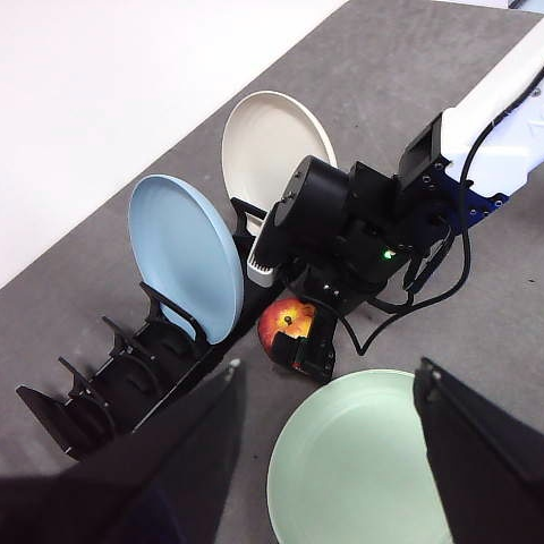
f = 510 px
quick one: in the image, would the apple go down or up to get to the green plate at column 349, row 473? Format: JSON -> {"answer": "down"}
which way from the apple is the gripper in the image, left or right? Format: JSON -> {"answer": "right"}
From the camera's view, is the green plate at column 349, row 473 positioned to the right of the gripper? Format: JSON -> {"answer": true}
